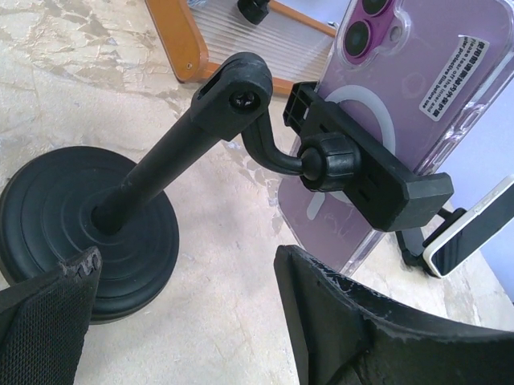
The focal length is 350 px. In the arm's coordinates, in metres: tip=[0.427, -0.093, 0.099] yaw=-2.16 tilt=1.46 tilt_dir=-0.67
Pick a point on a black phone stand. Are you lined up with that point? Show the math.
Black phone stand: at (84, 233)
Where the gripper would land if lowered straight down: (126, 299)
Offset right in the picture ≈ -0.033 m
Offset up in the picture ≈ 0.030 m
Picture right, in the arm's axes = (cos(yaw), sin(yaw)) = (cos(-2.16), sin(-2.16)) = (-0.556, -0.831)
Picture up, in the arm's axes = (-sin(yaw), cos(yaw)) = (0.831, -0.556)
Move = offset right × picture right + offset up × picture up = -0.033 × (-0.556, -0.831) + 0.030 × (0.831, -0.556) = (0.043, 0.011) m
Target = tip + move = (0.427, -0.093) + (0.043, 0.011) = (0.470, -0.082) m
Distance to move = √(0.043² + 0.011²) = 0.044 m
Lined up (within 0.02 m)? 0.044 ≥ 0.02, so no
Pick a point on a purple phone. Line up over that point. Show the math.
Purple phone: at (414, 88)
Where the gripper would land if lowered straight down: (126, 299)
Offset right in the picture ≈ 0.039 m
Offset up in the picture ≈ 0.043 m
Picture right, in the arm's axes = (cos(yaw), sin(yaw)) = (cos(-2.16), sin(-2.16)) = (-0.556, -0.831)
Picture up, in the arm's axes = (-sin(yaw), cos(yaw)) = (0.831, -0.556)
Move = offset right × picture right + offset up × picture up = 0.039 × (-0.556, -0.831) + 0.043 × (0.831, -0.556) = (0.014, -0.056) m
Target = tip + move = (0.427, -0.093) + (0.014, -0.056) = (0.441, -0.149) m
Distance to move = √(0.014² + (-0.056)²) = 0.058 m
Already lined up (within 0.02 m)? 0.058 ≥ 0.02, so no
